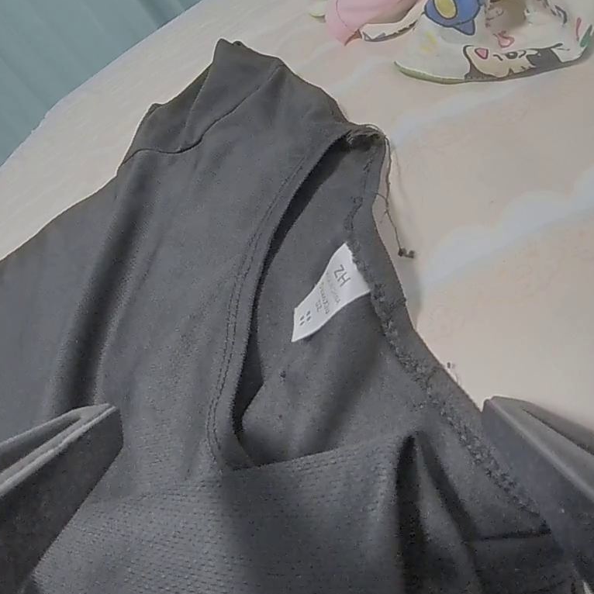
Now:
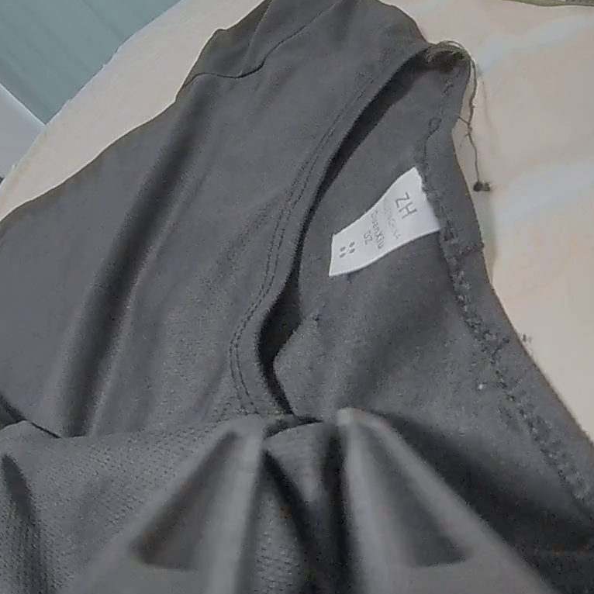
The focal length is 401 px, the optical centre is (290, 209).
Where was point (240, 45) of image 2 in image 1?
[178, 120]
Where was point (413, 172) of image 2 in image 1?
[345, 246]
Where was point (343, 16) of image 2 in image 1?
[272, 96]
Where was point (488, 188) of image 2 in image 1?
[411, 254]
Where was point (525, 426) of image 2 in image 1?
[455, 436]
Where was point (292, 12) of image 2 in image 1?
[226, 90]
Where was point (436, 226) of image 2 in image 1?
[367, 288]
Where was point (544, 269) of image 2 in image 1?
[457, 314]
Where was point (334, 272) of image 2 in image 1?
[296, 338]
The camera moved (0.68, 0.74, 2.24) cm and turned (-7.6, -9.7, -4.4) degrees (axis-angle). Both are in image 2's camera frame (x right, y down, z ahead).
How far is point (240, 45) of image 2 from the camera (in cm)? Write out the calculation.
Same point in image 1: (178, 120)
Lens distortion: too large to triangulate
Depth by eye ≈ 30.1 cm
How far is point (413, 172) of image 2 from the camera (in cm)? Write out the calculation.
Same point in image 1: (345, 246)
Lens distortion: small
Corrected for the turn = (345, 246) rotated by (7.6, 9.7, 4.4) degrees = (415, 200)
Shift in y = 200 − 172 = 28 px
Pixels from centre = 200 − 209 = -9 px
Depth = (focal length × move down − pixels from centre × move ahead) / shift = (401 × 0.74 − (-9) × 2.24) / 28 = (296.74 − (-20.16)) / 28 = 316.9 / 28 = 11.3 cm
